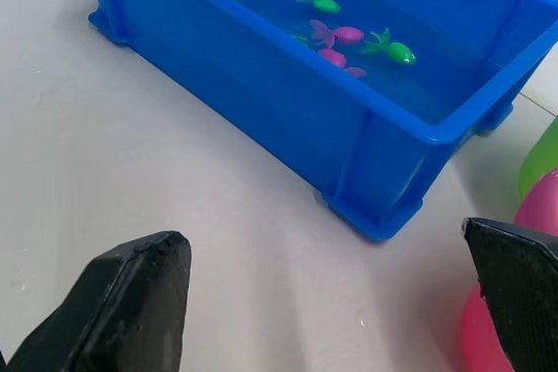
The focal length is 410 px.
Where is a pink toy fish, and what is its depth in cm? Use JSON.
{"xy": [347, 35], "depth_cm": 31.2}
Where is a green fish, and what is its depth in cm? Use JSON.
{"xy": [397, 51], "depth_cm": 30.2}
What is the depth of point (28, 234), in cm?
20.4
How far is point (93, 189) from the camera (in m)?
0.227
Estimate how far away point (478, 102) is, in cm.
18.6
